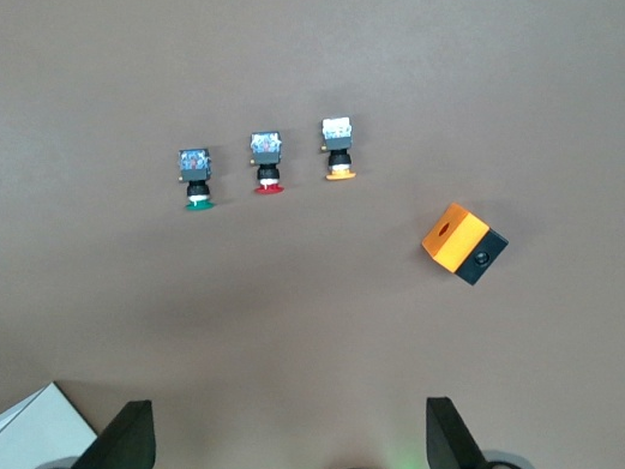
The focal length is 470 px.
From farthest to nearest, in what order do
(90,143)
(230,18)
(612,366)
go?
(612,366), (90,143), (230,18)

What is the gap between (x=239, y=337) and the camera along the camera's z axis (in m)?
0.68

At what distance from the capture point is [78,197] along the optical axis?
63.7 centimetres

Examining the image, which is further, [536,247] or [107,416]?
[107,416]

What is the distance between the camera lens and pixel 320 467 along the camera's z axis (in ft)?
2.40

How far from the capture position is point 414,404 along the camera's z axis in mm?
701

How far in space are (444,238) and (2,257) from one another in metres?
0.61

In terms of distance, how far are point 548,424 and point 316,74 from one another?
625 millimetres

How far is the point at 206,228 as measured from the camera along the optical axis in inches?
25.32

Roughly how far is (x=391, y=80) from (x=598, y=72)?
0.864 feet

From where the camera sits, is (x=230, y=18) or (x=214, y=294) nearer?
(x=230, y=18)

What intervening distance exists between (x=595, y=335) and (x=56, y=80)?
2.703 feet

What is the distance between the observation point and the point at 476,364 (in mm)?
683

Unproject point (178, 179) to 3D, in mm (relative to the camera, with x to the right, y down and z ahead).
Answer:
(-180, -74, 628)

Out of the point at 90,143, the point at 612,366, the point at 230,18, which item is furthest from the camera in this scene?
the point at 612,366

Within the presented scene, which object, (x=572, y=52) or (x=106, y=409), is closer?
(x=572, y=52)

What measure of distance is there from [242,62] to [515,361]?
1.871 ft

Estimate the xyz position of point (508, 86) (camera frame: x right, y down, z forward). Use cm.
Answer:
(25.0, -18.9, 58.8)

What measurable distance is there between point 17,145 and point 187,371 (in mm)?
391

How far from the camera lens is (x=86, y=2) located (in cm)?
57.6

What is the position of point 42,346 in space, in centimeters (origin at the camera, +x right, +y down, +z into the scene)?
(-40.2, 16.6, 69.2)

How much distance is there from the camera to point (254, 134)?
1.926 feet

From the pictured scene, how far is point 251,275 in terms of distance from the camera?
0.66 metres
